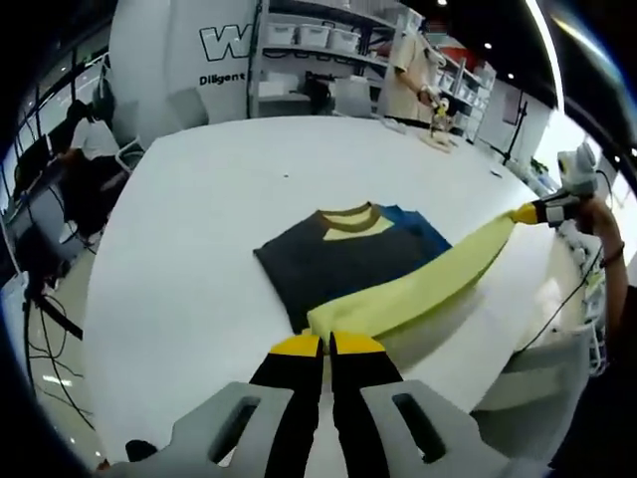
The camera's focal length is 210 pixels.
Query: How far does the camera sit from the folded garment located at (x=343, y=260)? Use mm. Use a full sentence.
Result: Along the camera's viewing axis, the folded garment located at (x=343, y=260) is 323mm out.
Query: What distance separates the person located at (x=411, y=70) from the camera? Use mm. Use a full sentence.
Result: Seen from the camera, the person located at (x=411, y=70) lies at a depth of 931mm.
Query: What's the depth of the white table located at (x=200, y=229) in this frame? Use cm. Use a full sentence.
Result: Looking through the camera, the white table located at (x=200, y=229) is about 33.6cm away.
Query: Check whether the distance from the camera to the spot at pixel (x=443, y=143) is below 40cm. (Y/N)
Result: N
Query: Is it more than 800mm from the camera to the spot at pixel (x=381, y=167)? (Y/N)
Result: N
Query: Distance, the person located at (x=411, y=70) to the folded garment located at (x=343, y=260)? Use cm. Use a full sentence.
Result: The direct distance between the person located at (x=411, y=70) and the folded garment located at (x=343, y=260) works out to 136.4cm.
